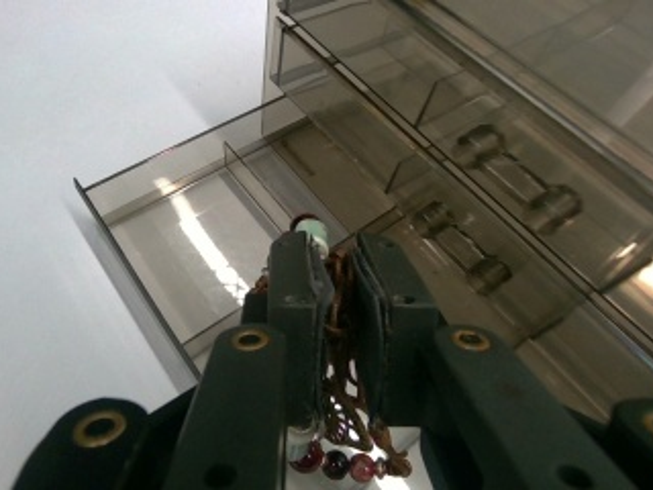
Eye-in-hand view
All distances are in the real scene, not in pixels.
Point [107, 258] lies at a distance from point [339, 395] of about 136 mm.
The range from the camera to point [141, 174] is 209 mm.
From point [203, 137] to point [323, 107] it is 61 mm.
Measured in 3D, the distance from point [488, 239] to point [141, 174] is 158 mm.
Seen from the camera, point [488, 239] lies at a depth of 144 mm.
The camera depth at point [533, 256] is 134 mm.
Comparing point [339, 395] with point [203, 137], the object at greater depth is point [203, 137].
